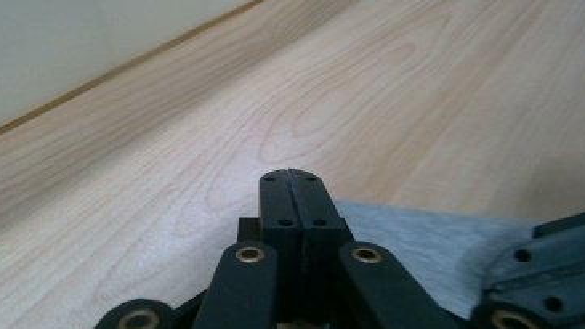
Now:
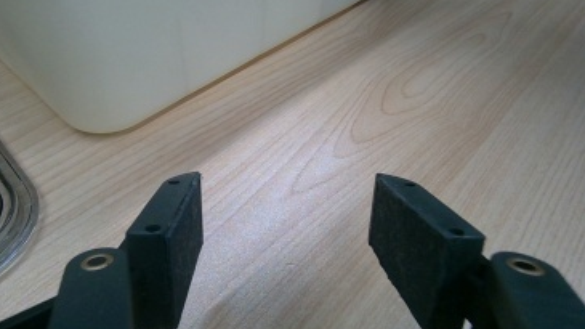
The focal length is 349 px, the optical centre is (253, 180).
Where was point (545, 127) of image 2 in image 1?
[462, 185]
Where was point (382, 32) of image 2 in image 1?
[290, 37]
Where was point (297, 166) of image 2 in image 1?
[116, 251]
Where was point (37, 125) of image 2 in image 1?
out of view
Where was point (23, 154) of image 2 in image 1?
out of view
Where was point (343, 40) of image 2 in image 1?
[237, 47]
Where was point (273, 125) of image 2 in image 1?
[103, 181]
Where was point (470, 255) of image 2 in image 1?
on the gripper
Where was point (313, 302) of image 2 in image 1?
out of view
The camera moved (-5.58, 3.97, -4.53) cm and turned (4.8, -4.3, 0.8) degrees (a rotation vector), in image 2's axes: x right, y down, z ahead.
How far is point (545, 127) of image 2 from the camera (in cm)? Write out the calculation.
Same point in image 1: (462, 185)
Lens distortion: small
Corrected for the turn = (462, 185) rotated by (-4.8, 4.3, -0.8) degrees = (501, 212)
Parallax in y = 212 - 127 = 85 px
Pixels from centre = 212 - 180 = 32 px
Depth = (focal length * move down - pixels from centre * move ahead) / parallax = (349 * 3.97 - 32 * (-4.53)) / 85 = (1385.53 - (-144.96)) / 85 = 1530.49 / 85 = 18.0 cm
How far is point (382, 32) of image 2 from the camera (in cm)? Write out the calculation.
Same point in image 1: (290, 37)
Lens distortion: small
Corrected for the turn = (290, 37) rotated by (-4.8, 4.3, -0.8) degrees = (313, 68)
Parallax in x = 313 - 382 = -69 px
Pixels from centre = 313 - 253 = 60 px
Depth = (focal length * move right - pixels from centre * move ahead) / parallax = (349 * (-5.58) - 60 * (-4.53)) / (-69) = (-1947.42 - (-271.8)) / (-69) = -1675.62 / (-69) = 24.3 cm
